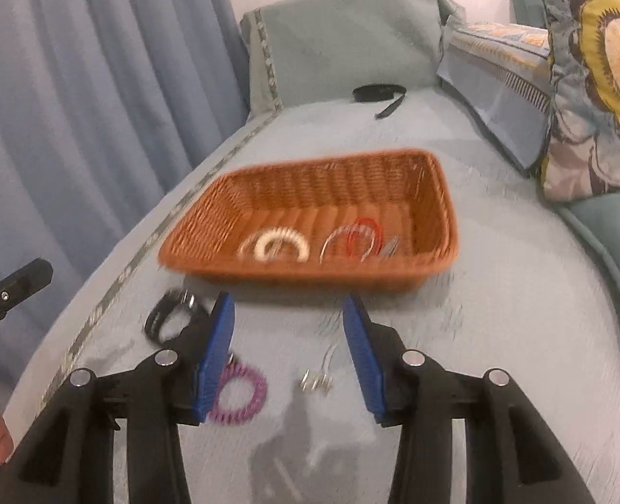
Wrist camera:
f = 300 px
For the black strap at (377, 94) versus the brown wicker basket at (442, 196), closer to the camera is the brown wicker basket.
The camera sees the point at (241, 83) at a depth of 109.2 centimetres.
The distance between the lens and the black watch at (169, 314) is 29.6 centimetres.
